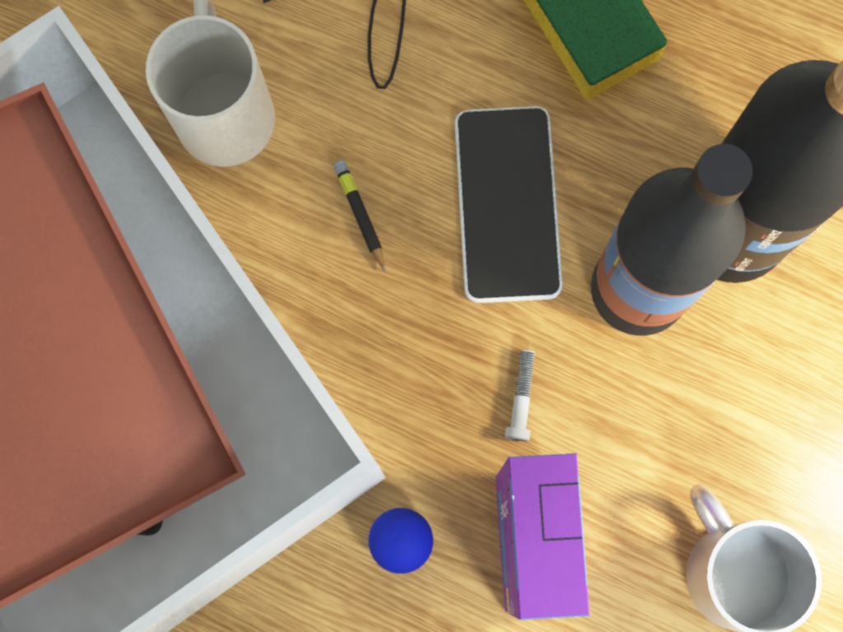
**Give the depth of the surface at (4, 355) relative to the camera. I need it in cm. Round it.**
88 cm

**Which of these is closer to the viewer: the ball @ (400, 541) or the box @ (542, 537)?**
the box

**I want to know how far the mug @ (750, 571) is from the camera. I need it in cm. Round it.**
95 cm

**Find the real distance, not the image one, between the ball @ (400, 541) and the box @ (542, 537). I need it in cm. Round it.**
16 cm

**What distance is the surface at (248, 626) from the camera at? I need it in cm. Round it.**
95 cm

